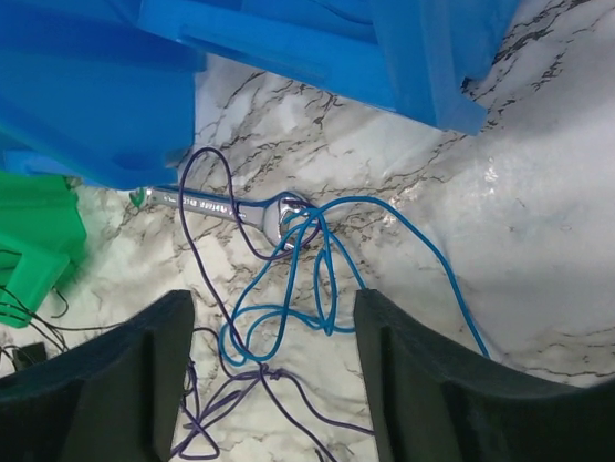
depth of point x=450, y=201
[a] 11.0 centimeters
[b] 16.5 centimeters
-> b
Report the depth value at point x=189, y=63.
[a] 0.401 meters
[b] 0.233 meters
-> b
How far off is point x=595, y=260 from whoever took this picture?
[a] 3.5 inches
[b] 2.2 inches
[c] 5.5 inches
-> c
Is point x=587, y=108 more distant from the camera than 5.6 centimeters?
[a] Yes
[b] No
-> a
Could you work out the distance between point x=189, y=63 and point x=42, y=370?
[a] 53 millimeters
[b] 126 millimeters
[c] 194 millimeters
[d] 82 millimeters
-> c
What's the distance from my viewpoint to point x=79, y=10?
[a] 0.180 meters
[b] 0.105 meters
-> a
